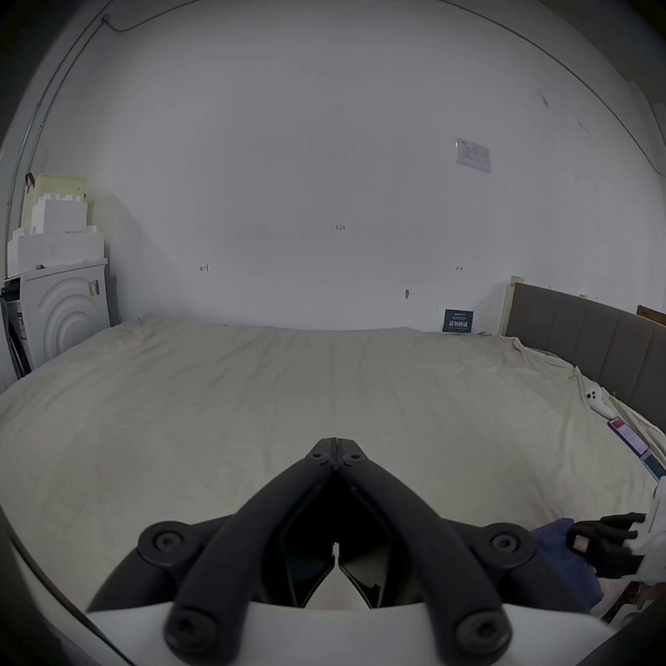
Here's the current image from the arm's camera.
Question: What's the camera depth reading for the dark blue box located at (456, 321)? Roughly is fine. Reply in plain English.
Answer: The distance between the lens and the dark blue box located at (456, 321) is 120 cm.

